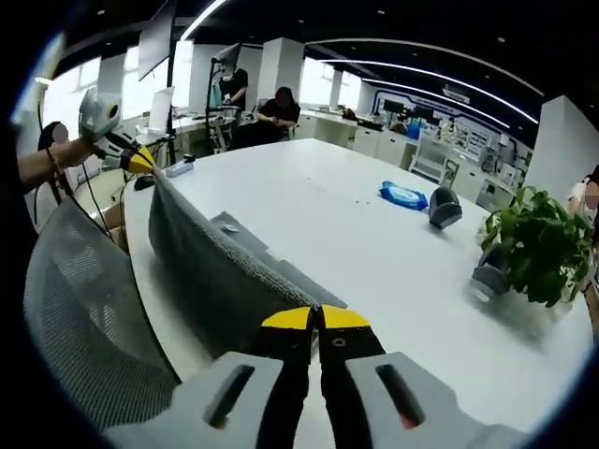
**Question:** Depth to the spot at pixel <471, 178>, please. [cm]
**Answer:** 188 cm

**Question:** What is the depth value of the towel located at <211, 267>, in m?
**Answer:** 0.17 m

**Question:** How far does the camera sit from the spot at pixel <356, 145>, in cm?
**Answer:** 279 cm

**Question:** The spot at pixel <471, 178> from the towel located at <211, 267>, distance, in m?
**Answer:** 2.81 m

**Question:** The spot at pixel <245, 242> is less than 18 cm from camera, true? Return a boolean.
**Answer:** False

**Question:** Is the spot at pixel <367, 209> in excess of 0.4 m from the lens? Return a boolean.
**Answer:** True

